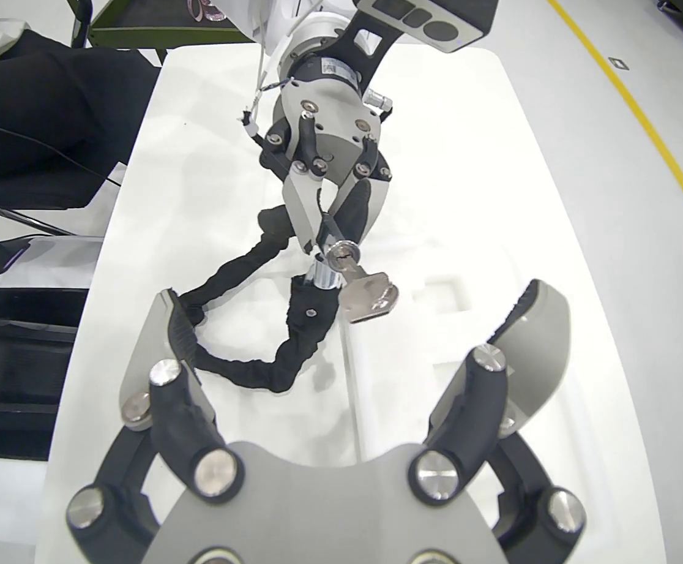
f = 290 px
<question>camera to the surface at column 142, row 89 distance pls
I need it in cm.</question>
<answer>45.0 cm</answer>
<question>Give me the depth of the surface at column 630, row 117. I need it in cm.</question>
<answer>137.9 cm</answer>
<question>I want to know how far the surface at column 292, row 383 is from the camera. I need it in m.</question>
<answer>0.290 m</answer>
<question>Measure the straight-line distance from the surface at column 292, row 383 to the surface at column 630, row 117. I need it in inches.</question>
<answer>83.7 in</answer>
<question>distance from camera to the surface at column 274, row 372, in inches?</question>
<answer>11.2 in</answer>
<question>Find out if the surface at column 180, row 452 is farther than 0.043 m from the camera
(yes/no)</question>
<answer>yes</answer>
